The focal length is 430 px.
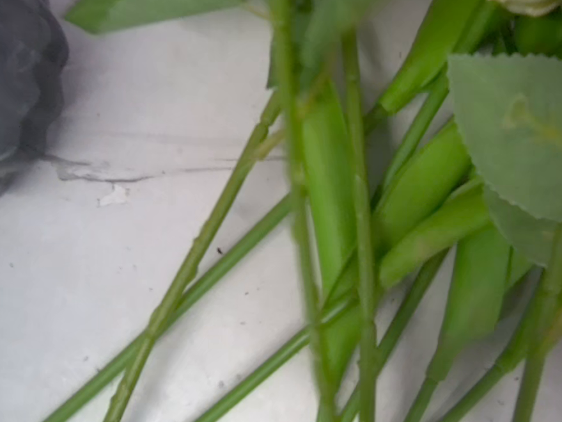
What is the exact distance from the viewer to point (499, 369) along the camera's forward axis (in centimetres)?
13.0

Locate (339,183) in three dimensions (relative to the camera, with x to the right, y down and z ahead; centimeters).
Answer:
(1.9, -0.8, 13.3)

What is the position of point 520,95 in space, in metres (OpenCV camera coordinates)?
(0.059, -0.027, 0.099)

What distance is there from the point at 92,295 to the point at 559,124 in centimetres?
15.7

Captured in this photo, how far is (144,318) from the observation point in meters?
0.163

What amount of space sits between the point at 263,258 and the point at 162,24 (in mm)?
84

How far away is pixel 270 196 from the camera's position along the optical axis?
15.8cm

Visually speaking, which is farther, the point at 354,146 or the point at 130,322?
the point at 130,322

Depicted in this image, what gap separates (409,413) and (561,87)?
0.104 meters

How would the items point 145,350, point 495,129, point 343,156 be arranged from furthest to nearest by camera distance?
point 145,350, point 343,156, point 495,129

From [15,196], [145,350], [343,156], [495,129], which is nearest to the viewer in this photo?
[495,129]

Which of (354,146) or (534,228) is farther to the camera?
(354,146)

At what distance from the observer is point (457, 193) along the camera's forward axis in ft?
0.424

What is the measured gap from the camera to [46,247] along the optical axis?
17.3 centimetres

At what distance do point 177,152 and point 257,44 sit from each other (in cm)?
4.5

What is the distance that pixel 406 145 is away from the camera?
0.135 m

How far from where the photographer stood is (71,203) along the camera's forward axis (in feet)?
0.565

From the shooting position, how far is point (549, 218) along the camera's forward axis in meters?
0.101

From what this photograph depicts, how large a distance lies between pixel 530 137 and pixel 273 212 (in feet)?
0.285

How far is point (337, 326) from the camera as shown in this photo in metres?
0.136

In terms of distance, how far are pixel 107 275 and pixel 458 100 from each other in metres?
0.129

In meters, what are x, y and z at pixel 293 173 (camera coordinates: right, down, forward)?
(0.005, -0.011, 0.139)

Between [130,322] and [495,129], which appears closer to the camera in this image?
[495,129]
